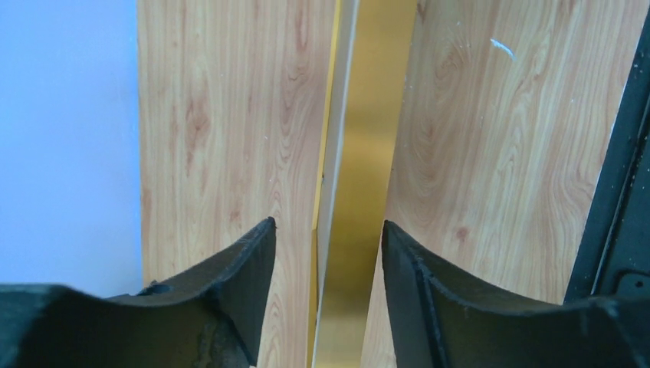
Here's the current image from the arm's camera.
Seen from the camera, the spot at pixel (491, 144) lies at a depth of 36.6 centimetres.
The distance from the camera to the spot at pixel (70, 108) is 52.1 centimetres.
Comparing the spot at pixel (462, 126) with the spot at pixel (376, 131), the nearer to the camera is the spot at pixel (376, 131).
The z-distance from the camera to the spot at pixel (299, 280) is 51.0 centimetres.
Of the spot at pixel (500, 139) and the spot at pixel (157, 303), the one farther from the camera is the spot at pixel (500, 139).
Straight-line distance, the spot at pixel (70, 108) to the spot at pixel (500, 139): 62.5 centimetres.
